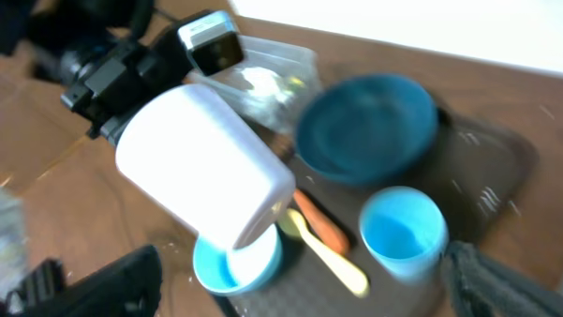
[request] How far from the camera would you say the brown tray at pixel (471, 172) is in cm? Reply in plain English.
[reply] The brown tray at pixel (471, 172) is at a depth of 38.0 centimetres.
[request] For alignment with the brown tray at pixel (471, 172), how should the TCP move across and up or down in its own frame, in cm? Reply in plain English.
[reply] To center the brown tray at pixel (471, 172) on the tool axis, the gripper moves 21.8 centimetres to the right and 10.3 centimetres down.
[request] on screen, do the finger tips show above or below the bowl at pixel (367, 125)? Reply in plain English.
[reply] The finger tips appear below the bowl at pixel (367, 125) in the camera image.
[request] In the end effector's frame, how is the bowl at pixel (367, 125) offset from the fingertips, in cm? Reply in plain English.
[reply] The TCP reaches the bowl at pixel (367, 125) after a tool-frame translation of 11.0 centimetres to the right, 8.2 centimetres down and 38.9 centimetres forward.
